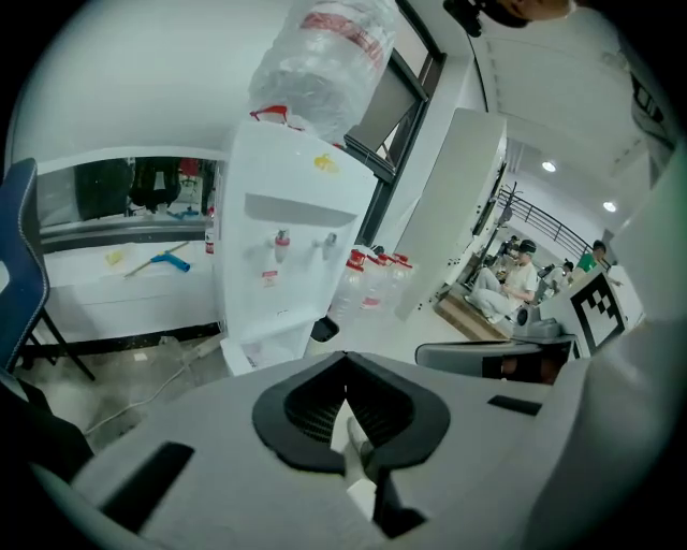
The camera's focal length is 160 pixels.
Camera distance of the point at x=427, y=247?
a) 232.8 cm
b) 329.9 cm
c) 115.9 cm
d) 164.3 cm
c
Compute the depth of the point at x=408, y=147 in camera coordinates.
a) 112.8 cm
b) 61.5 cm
a
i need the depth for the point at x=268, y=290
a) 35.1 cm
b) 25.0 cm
a
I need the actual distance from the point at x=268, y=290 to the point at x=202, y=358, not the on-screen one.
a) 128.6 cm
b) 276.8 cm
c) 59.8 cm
c
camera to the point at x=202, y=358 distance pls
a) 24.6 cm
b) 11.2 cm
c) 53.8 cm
c
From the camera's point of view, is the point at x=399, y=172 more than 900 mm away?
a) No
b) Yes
b
